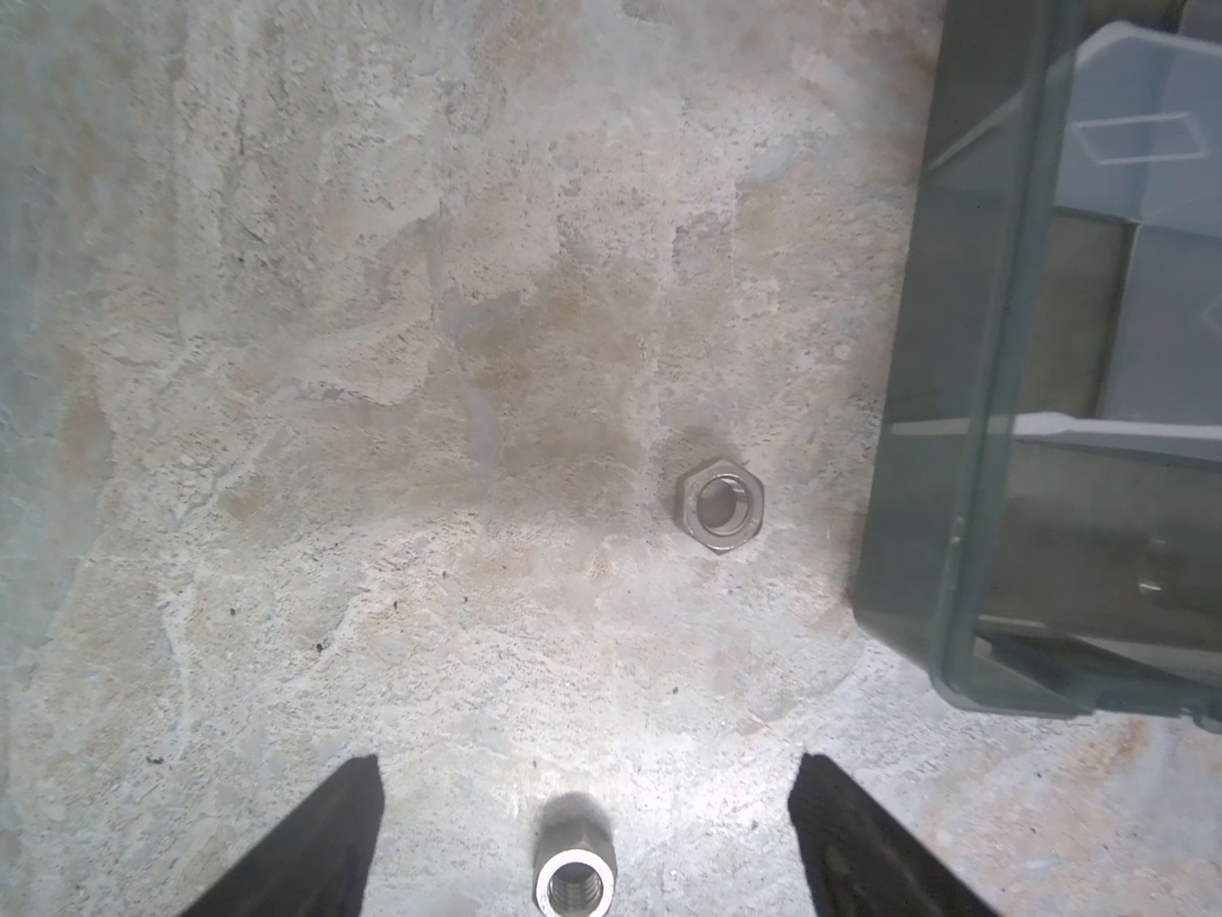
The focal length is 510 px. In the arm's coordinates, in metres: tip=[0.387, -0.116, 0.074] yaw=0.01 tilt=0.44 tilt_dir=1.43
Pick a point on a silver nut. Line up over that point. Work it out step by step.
Silver nut: at (717, 494)
Going straight down, the gripper lands at: (569, 652)
Gap right in the picture ≈ 0.045 m
Gap up in the picture ≈ 0.046 m
Picture right, in the arm's axes = (cos(yaw), sin(yaw)) = (cos(0.01), sin(0.01)) = (1.000, 0.010)
Picture up, in the arm's axes = (-sin(yaw), cos(yaw)) = (-0.010, 1.000)
Move = gap right * picture right + gap up * picture up = 0.045 * (1.000, 0.010) + 0.046 * (-0.010, 1.000) = (0.045, 0.046) m
Target = tip + move = (0.387, -0.116) + (0.045, 0.046) = (0.432, -0.070) m
Distance to move = sqrt(0.045^2 + 0.046^2) = 0.064 m
Lined up before the move (within 0.02 m)? 0.064 >= 0.02, so no
